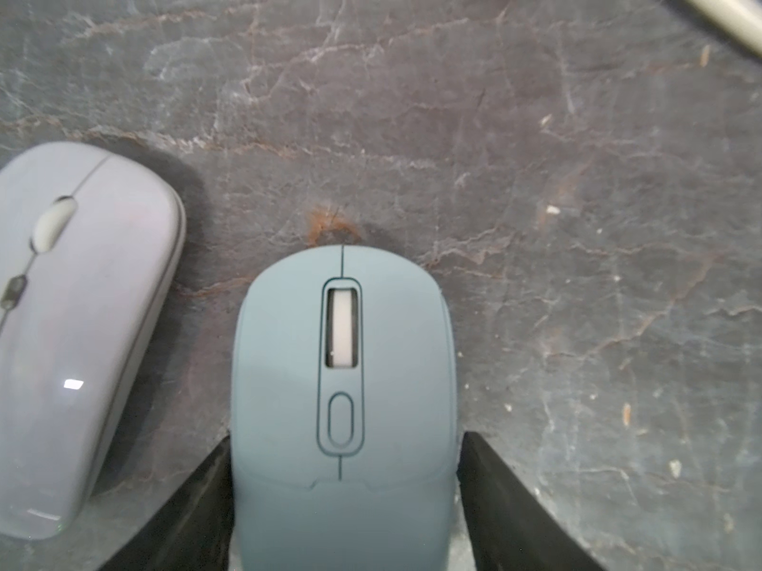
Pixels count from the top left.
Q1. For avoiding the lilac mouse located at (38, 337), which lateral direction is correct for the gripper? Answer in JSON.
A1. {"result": "right"}

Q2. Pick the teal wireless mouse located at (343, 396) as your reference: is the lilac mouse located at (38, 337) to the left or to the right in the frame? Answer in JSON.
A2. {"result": "left"}

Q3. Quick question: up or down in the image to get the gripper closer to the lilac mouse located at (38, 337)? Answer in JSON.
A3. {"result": "up"}

